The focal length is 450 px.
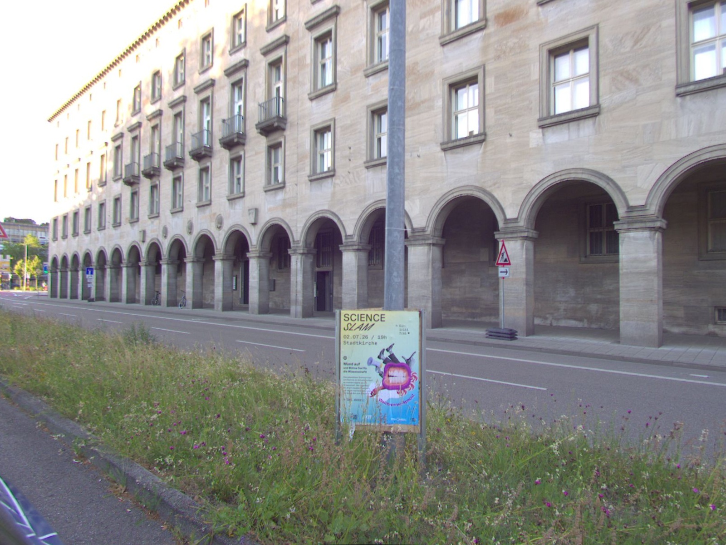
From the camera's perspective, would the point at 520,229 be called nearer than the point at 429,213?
Yes

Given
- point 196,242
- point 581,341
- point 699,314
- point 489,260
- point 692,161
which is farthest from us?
point 196,242

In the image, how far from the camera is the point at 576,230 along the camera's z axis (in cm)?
1655

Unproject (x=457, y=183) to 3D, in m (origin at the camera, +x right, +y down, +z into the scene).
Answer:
(3.35, -3.07, 16.05)

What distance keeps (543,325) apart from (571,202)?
4.61 meters

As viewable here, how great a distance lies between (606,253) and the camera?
16.1m

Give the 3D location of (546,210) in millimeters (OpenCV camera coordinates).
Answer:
(7060, -2310, 17316)

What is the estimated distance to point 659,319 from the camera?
38.6ft

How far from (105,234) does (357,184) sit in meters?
30.2

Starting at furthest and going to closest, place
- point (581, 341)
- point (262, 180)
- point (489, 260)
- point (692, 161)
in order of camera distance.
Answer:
point (262, 180) > point (489, 260) > point (581, 341) > point (692, 161)

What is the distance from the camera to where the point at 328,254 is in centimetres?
2593

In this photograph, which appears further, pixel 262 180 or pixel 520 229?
pixel 262 180

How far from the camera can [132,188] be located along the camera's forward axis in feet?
119

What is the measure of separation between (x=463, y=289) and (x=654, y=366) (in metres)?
9.97

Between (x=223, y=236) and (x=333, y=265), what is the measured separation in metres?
6.91

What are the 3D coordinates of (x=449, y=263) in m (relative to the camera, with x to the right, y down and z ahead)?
(3.91, -0.38, 20.24)

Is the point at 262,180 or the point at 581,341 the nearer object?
the point at 581,341

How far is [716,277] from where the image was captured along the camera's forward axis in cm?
1377

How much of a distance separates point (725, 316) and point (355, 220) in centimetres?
1329

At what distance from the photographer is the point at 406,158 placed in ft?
11.6

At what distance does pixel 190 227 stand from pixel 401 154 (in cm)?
2825

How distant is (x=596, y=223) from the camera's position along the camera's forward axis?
1622 cm

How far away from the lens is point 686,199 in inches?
562
